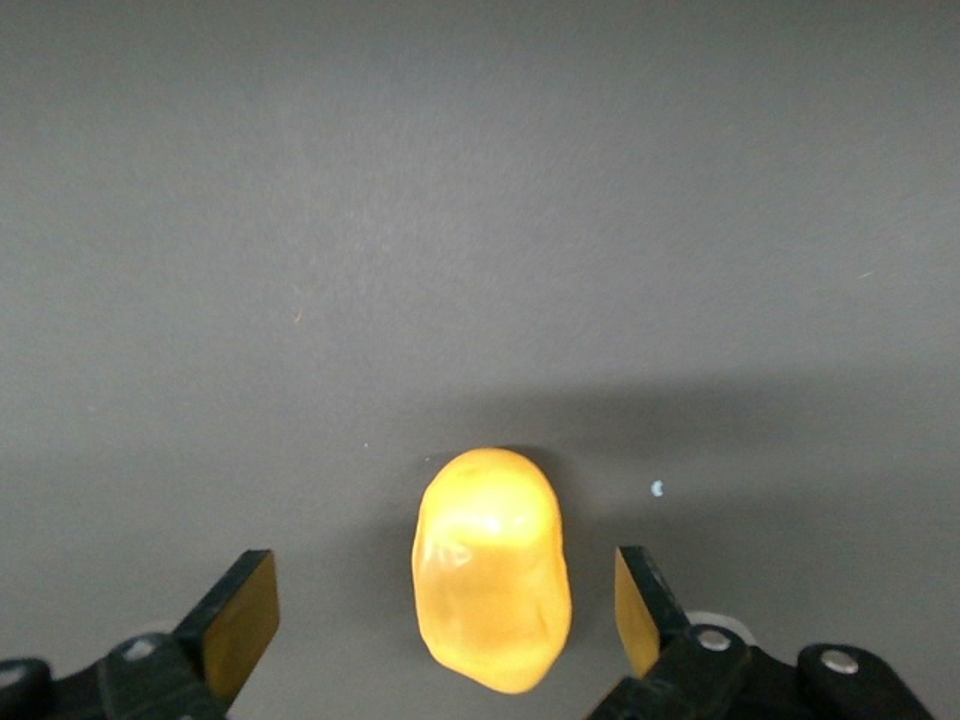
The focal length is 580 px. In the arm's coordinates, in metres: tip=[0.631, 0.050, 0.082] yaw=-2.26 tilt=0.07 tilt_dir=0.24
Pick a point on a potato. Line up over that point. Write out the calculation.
Potato: pixel (492, 570)
Going straight down, the gripper lands at: (461, 540)
Error right in the picture ≈ 0.010 m
Error up in the picture ≈ -0.011 m
Picture right, in the arm's axes = (cos(yaw), sin(yaw)) = (cos(-2.26), sin(-2.26)) = (-0.636, -0.772)
Picture up, in the arm's axes = (-sin(yaw), cos(yaw)) = (0.772, -0.636)
Move = error right · picture right + error up · picture up = 0.010 · (-0.636, -0.772) + (-0.011) · (0.772, -0.636) = (-0.015, -0.001) m
Goal = tip + move = (0.631, 0.050) + (-0.015, -0.001) = (0.616, 0.049) m
Length of the move = √((-0.015)² + (-0.001)²) = 0.015 m
Lined up before moving (within 0.02 m)? 0.015 < 0.02, so yes
